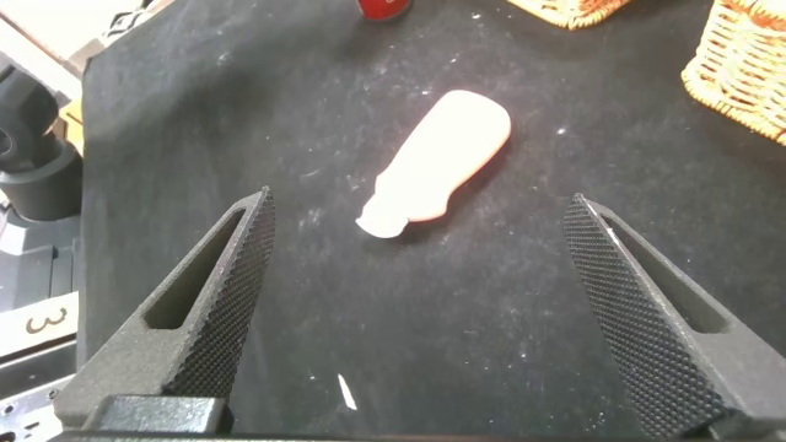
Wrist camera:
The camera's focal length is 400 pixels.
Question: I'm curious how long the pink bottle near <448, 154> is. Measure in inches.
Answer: Roughly 4.7 in.

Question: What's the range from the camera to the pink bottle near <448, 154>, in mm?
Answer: Roughly 258 mm.

